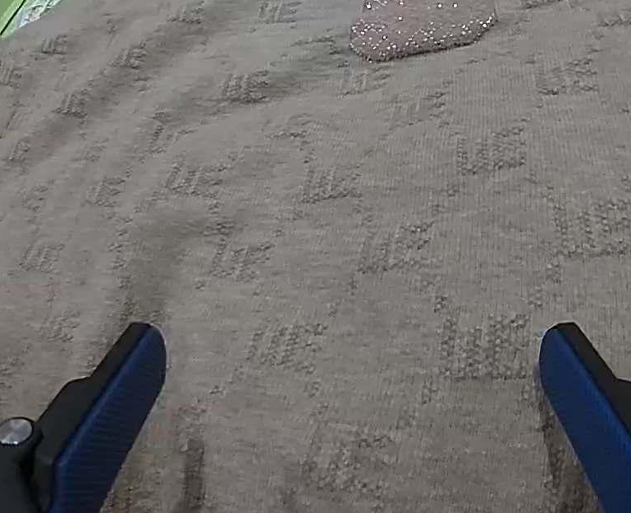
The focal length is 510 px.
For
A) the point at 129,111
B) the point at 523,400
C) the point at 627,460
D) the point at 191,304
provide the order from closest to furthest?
the point at 627,460 < the point at 523,400 < the point at 191,304 < the point at 129,111

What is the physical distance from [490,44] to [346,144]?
8.5cm

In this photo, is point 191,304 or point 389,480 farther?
point 191,304

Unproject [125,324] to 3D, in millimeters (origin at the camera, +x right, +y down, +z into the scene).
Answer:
(-75, 28, 190)

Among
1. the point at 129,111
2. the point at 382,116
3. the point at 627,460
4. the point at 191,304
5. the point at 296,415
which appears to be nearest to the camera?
the point at 627,460

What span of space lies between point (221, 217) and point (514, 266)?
0.389 ft

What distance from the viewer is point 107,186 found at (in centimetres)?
24.5

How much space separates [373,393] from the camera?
13.8 cm

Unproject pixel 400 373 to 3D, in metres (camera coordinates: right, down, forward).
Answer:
(0.023, 0.033, 0.139)

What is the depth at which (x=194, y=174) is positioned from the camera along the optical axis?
0.228 m

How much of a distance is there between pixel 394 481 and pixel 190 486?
2.49 inches

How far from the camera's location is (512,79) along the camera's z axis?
189 millimetres

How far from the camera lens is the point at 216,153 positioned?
23.3cm

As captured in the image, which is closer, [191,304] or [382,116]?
[191,304]

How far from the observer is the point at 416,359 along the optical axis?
0.139 m

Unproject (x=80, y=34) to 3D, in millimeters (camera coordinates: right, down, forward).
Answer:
(-190, -168, 341)

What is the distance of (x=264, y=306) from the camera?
17.3 cm

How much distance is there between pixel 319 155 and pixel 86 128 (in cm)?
16.5

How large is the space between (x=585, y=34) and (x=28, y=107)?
0.363m

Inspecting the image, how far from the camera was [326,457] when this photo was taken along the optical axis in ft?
0.433

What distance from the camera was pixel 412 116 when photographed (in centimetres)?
20.2

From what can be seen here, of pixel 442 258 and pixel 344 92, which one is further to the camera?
pixel 344 92

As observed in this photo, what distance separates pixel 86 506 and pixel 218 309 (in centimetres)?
11.0
